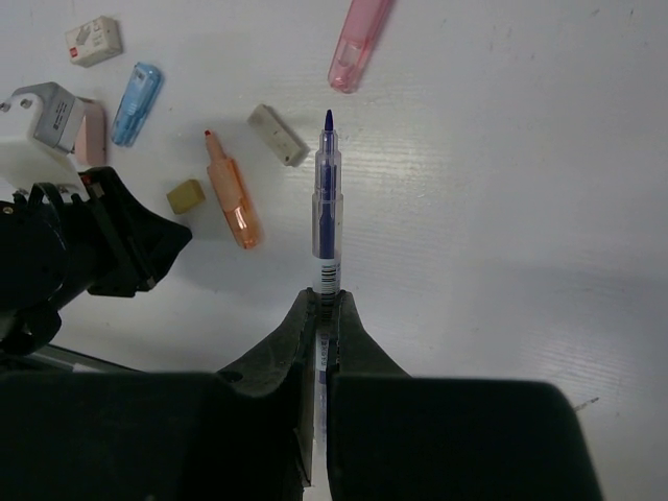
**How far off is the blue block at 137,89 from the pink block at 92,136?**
~7.4cm

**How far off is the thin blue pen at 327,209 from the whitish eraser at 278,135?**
~23.8cm

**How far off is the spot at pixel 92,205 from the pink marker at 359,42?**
~22.3cm

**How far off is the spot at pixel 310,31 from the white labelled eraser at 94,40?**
~22.3cm

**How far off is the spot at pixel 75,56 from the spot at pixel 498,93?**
~39.9cm

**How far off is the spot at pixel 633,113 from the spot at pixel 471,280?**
~15.1cm

